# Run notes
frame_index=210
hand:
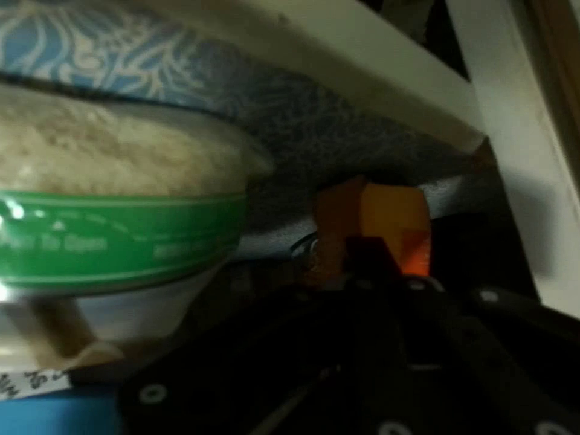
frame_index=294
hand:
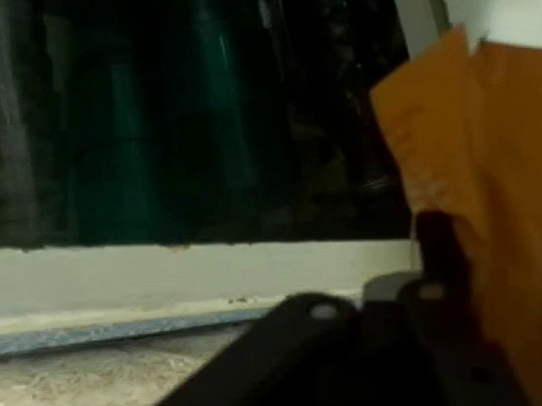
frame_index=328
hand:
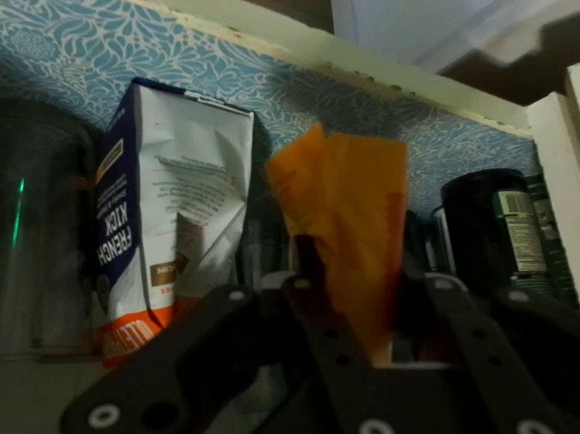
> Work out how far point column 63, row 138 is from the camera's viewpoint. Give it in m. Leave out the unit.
0.243
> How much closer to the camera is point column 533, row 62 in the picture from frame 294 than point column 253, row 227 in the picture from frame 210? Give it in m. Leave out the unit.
0.110
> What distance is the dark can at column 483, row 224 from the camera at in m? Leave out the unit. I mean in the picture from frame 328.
0.360
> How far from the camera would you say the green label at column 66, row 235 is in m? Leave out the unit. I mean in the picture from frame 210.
0.083
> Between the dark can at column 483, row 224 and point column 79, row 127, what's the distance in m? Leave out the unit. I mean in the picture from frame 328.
0.301
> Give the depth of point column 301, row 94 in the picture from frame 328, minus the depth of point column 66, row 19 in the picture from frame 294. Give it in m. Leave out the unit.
-0.336
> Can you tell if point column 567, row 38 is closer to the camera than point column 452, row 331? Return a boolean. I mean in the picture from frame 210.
false
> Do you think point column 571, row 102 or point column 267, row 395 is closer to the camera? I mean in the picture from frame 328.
point column 571, row 102
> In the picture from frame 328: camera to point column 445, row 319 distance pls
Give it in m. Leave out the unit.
0.106
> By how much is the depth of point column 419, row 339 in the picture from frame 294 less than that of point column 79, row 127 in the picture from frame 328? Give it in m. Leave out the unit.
0.147
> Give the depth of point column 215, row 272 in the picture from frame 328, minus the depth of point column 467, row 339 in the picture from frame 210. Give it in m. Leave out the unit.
0.140
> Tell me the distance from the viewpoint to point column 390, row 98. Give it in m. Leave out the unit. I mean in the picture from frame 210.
0.130
